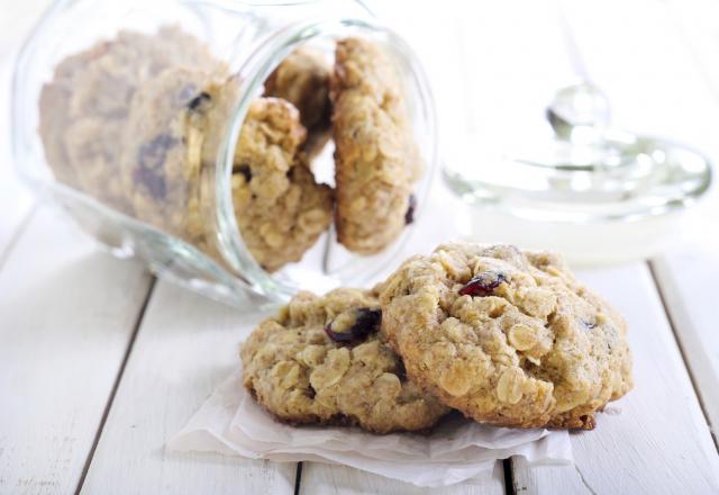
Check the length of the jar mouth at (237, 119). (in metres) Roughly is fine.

Approximately 0.09 metres.

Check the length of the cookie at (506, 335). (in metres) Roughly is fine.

Approximately 0.07 metres.

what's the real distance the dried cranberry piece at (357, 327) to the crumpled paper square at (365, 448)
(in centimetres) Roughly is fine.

The distance is about 3 centimetres.

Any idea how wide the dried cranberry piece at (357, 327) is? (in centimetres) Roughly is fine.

Roughly 1 centimetre.

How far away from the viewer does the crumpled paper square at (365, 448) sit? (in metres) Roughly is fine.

About 0.41 metres.

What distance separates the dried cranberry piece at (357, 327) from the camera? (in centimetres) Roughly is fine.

It's roughly 43 centimetres from the lens.

